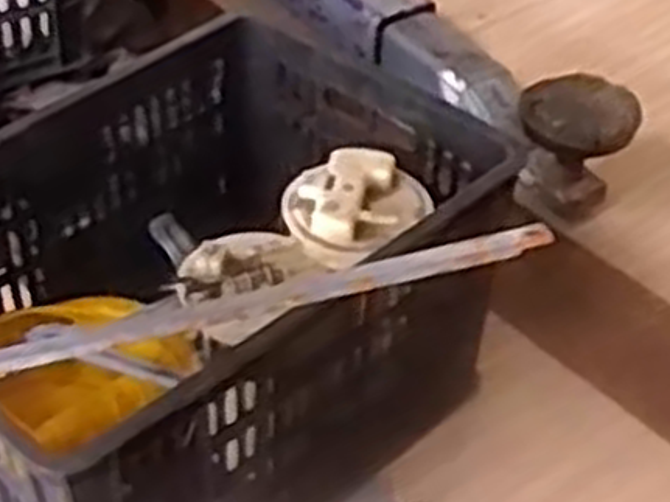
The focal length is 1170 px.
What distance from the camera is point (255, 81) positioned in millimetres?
1140

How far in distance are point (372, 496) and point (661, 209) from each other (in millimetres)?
527

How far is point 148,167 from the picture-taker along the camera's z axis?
3.747 feet

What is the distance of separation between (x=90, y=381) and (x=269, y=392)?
28.6 cm

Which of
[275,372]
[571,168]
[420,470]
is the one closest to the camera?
[275,372]

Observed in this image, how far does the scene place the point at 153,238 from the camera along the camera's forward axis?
113.2 centimetres

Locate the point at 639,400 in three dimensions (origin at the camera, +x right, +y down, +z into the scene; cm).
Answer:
(28.4, 14.1, 113.4)

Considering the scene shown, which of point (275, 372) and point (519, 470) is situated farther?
point (519, 470)

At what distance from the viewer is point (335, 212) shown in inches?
36.06

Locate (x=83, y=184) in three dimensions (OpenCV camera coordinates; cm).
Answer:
(-23.9, -6.4, 109.5)

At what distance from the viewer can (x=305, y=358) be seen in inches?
35.12

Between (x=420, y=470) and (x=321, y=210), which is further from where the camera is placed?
(x=420, y=470)

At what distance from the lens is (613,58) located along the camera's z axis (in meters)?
1.599

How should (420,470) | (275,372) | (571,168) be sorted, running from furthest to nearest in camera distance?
(571,168)
(420,470)
(275,372)

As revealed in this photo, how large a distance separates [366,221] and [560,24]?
0.843m

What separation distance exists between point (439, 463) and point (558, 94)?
0.445 metres

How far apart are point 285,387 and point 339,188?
16.6cm

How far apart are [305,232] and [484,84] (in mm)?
519

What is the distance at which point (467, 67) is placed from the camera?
1.393m

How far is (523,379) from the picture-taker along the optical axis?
1149 mm

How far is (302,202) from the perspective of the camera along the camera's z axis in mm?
937

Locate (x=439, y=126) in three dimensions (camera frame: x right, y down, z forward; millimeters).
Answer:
(88, -106, 1029)
